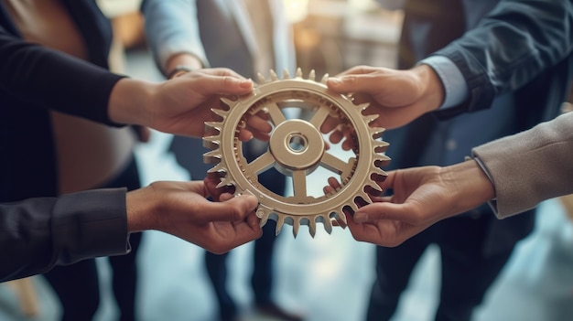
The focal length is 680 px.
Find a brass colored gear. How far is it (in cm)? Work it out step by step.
Location: (298, 151)
Opposite edges: (209, 122), (383, 178)
Apparent size = √((383 - 209)² + (178 - 122)²) = 183 px
Physical size ≈ 22.5 cm
Distance = focal length · physical size / apparent size = 680 · 22.5 / 183 = 83.6 cm
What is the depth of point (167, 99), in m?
0.889
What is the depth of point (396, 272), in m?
1.110
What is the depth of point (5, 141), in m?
0.924
